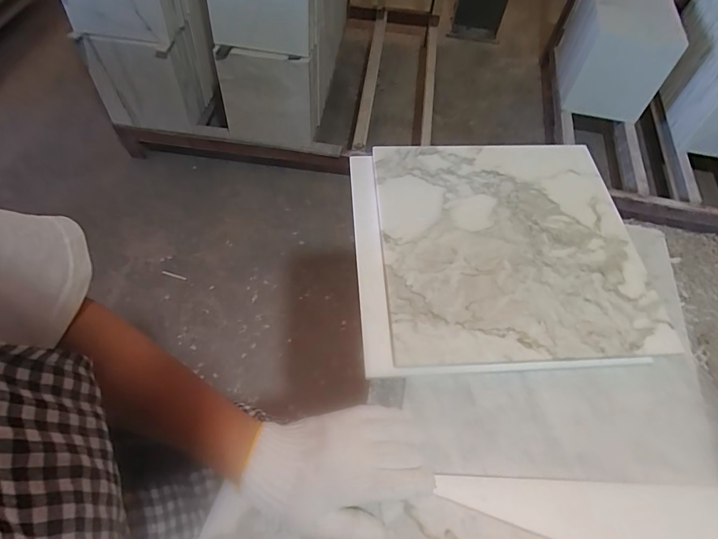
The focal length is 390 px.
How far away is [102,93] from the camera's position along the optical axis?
4.625ft

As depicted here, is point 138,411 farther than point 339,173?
No

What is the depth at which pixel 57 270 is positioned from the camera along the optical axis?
282mm

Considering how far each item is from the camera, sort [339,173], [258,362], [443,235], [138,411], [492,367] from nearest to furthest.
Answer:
[138,411], [492,367], [443,235], [258,362], [339,173]

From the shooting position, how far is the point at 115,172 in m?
1.56

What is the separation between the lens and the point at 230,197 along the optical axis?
148.5 cm

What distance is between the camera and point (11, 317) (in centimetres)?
24.5

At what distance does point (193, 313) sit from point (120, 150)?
0.78 metres

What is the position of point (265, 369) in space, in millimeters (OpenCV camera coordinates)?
(-285, 307, 1190)

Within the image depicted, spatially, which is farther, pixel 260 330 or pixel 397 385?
pixel 260 330

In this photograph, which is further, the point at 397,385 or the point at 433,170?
the point at 433,170

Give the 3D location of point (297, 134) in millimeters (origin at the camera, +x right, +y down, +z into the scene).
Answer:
(-232, -512, 1479)

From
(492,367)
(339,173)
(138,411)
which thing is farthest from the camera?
(339,173)

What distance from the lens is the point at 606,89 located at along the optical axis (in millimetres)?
1466

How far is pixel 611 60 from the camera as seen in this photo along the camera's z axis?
142.3cm

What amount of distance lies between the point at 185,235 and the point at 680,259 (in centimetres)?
141.8

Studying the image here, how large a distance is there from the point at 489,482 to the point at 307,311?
0.94m

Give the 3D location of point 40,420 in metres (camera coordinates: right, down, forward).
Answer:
(-0.161, 0.076, 0.196)

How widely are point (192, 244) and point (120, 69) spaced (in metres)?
0.60

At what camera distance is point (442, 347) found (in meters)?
0.40

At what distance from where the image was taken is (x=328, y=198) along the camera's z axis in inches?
55.24

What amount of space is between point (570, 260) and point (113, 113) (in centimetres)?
160.4

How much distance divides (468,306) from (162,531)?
342mm
